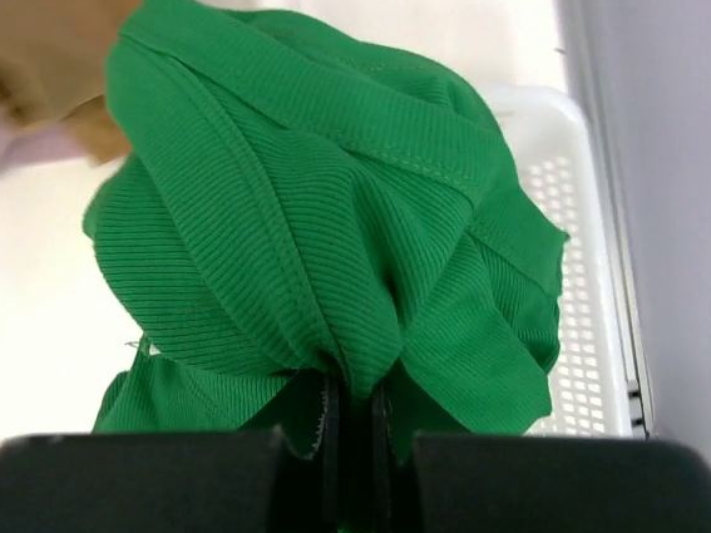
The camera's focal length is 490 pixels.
am i right that the green ribbed cloth near 295,215 is further from camera than point 484,28
Yes or no?
=> No
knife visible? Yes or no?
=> No
Find the basket. Give the pixel, then the depth in cm.
=> 583,265, 37 centimeters
